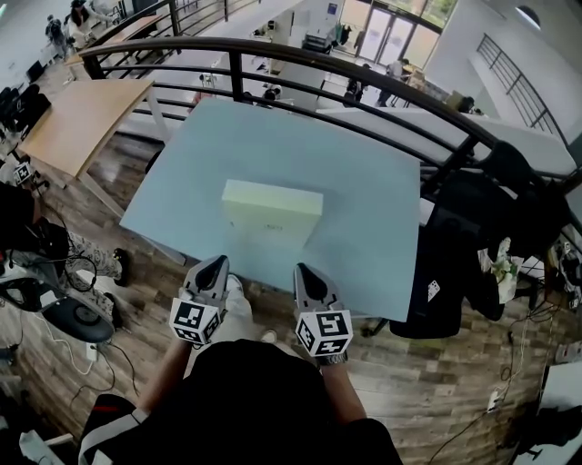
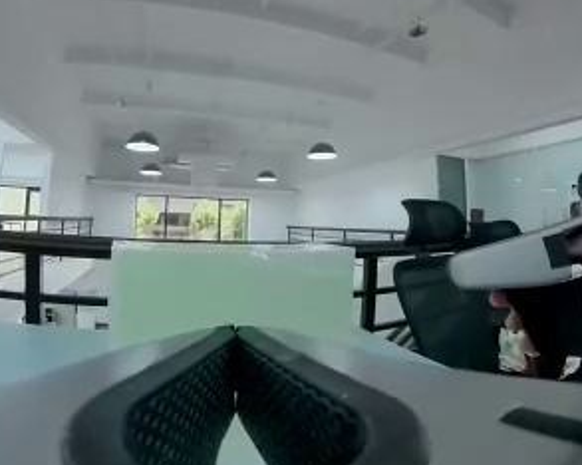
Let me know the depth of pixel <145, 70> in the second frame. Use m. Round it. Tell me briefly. Looks like 4.2 m.
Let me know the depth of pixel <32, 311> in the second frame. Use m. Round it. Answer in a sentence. Pixel <32, 311> in the second frame sits about 0.9 m away.
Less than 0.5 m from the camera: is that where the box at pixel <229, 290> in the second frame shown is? Yes
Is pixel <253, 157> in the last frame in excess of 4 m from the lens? Yes
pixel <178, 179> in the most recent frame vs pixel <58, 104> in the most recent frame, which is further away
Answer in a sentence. Pixel <178, 179> in the most recent frame is deeper.
